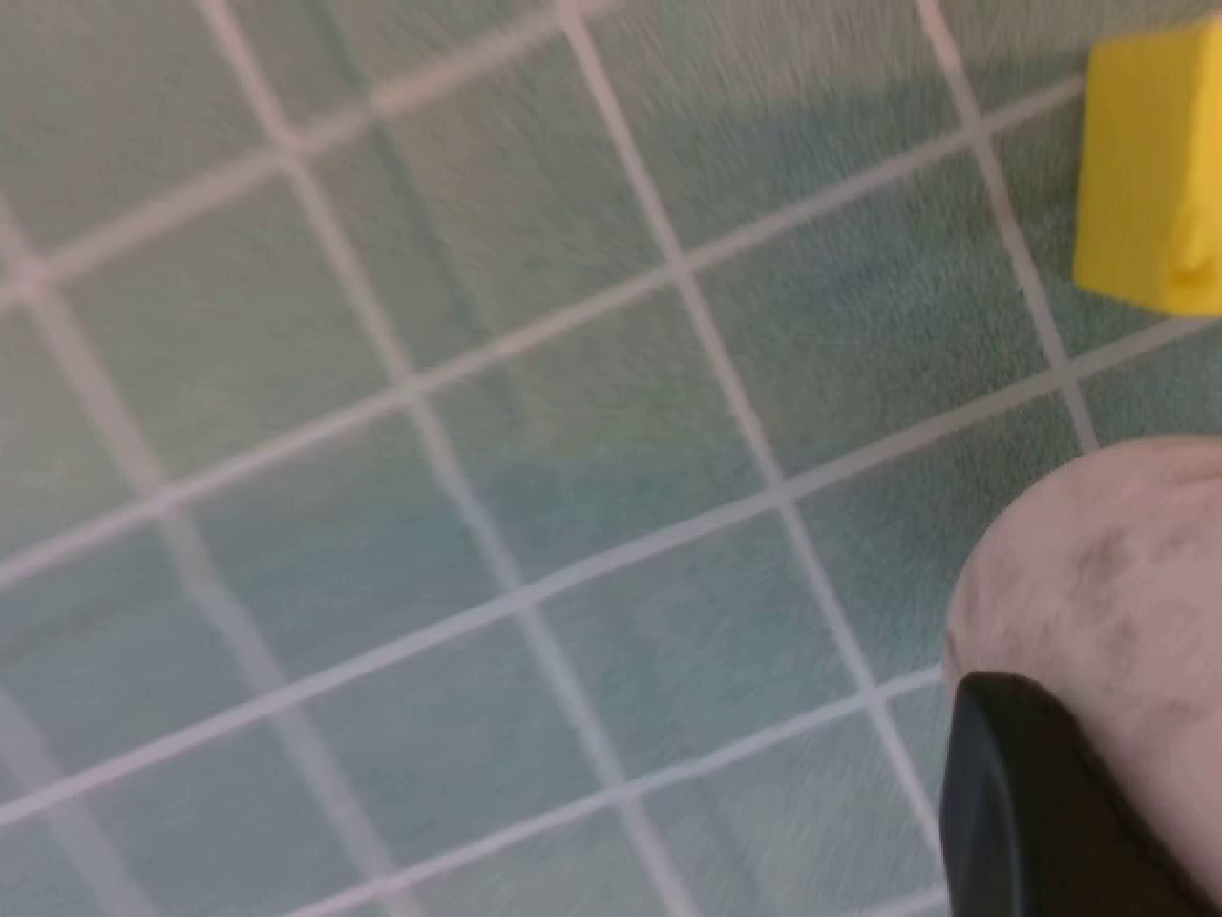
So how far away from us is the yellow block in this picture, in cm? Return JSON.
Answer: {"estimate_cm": 15.5}
